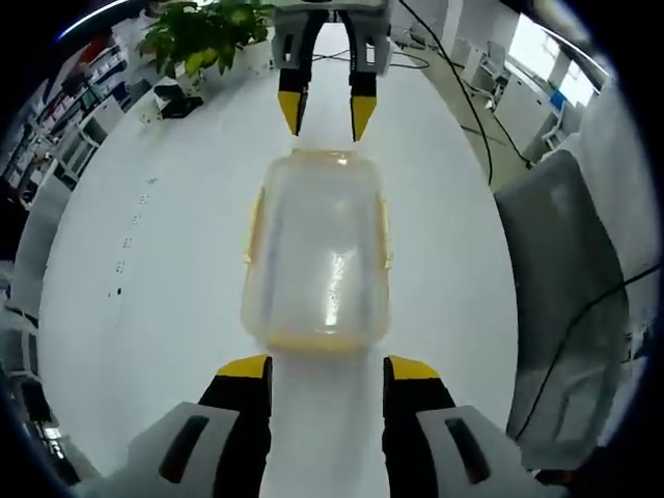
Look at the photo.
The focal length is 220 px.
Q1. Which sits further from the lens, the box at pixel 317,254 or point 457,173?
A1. That would be point 457,173.

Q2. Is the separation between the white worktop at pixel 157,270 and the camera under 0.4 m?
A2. yes

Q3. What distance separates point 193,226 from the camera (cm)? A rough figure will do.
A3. Roughly 26 cm.

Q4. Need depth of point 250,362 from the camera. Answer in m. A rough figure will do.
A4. The depth is 0.09 m.

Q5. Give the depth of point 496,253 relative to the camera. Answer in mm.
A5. Around 243 mm.

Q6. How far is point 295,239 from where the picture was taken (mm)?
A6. About 249 mm from the camera.

